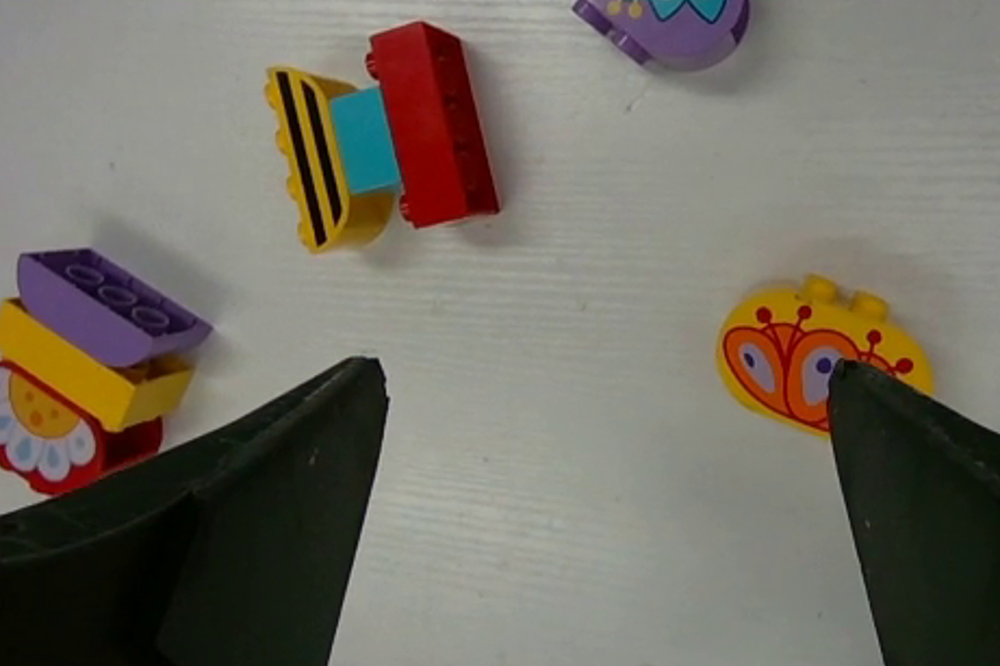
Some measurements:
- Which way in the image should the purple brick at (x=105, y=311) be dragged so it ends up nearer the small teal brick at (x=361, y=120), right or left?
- Right.
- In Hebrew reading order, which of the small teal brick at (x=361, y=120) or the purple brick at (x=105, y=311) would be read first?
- The small teal brick.
